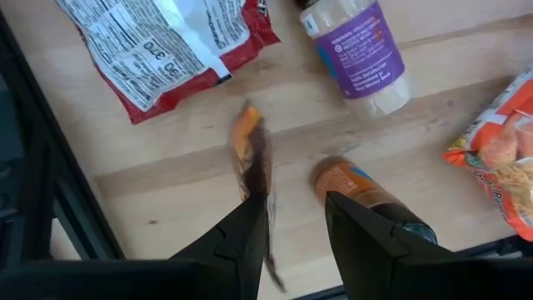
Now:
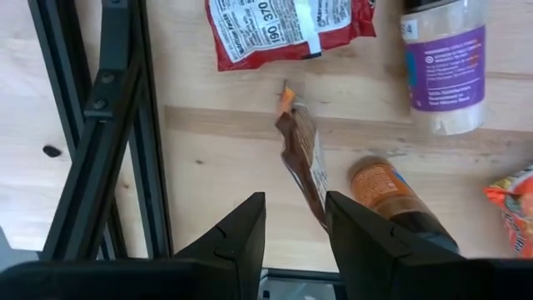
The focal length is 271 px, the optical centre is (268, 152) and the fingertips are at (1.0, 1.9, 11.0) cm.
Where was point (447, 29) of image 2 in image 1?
[344, 13]
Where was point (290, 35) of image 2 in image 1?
[190, 66]
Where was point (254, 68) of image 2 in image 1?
[170, 110]
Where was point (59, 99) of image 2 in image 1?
out of view
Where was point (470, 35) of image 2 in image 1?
[367, 13]
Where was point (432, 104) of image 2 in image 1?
[359, 90]
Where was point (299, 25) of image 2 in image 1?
[194, 54]
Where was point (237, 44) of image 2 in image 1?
[140, 92]
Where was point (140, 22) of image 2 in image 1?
[33, 99]
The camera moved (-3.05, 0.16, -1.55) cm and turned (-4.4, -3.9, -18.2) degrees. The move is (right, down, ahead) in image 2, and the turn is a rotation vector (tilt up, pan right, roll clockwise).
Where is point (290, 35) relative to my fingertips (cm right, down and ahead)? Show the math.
Match in image 1: (190, 66)
Lens distortion: small
With the camera's turn undone = (190, 66) rotated by (4.4, 3.9, 18.2) degrees = (242, 26)
Disparity in x = 242 - 290 = -48 px
Pixels from centre = 242 - 268 = -26 px
Depth = (focal length * move right - pixels from centre * move ahead) / disparity = (271 * (-3.05) - (-26) * (-1.55)) / (-48) = (-826.55 - 40.3) / (-48) = -866.85 / (-48) = 18.1 cm
Right of the camera = (x - centre x) * depth / focal length = (290 - 268) * 18.1 / 271 = 1.5 cm
Down from the camera = (y - centre y) * depth / focal length = (35 - 152) * 18.1 / 271 = -7.8 cm
From the fingertips = (right, down, depth) - fingertips = (1.5, -7.8, 18.1) - (1.0, 1.9, 11.0) = (0.5, -9.7, 7.1) cm
If I closed now, would that point be between the fingertips? no
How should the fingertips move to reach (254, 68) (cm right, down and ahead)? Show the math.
Match in image 1: (170, 110)
Lens distortion: small
With the camera's turn undone = (170, 110) rotated by (4.4, 3.9, 18.2) degrees = (210, 64)
Disparity in x = 210 - 254 = -44 px
Pixels from centre = 210 - 268 = -58 px
Depth = (focal length * move right - pixels from centre * move ahead) / disparity = (271 * (-3.05) - (-58) * (-1.55)) / (-44) = (-826.55 - 89.9) / (-44) = -916.45 / (-44) = 20.8 cm
Right of the camera = (x - centre x) * depth / focal length = (254 - 268) * 20.8 / 271 = -1.1 cm
Down from the camera = (y - centre y) * depth / focal length = (68 - 152) * 20.8 / 271 = -6.4 cm
From the fingertips = (right, down, depth) - fingertips = (-1.1, -6.4, 20.8) - (1.0, 1.9, 11.0) = (-2.1, -8.3, 9.8) cm
If I closed now, would that point be between the fingertips? no
